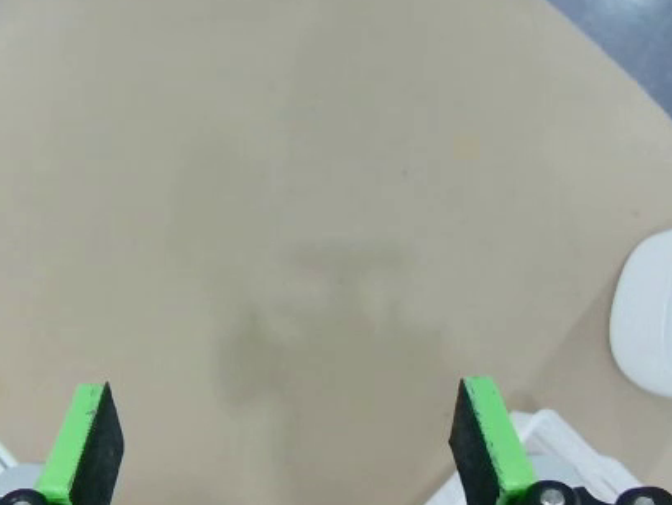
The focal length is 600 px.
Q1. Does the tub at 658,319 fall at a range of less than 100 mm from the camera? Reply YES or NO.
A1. NO

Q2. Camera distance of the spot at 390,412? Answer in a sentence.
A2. The depth is 439 mm.

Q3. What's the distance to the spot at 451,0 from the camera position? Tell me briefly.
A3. 470 mm, roughly.

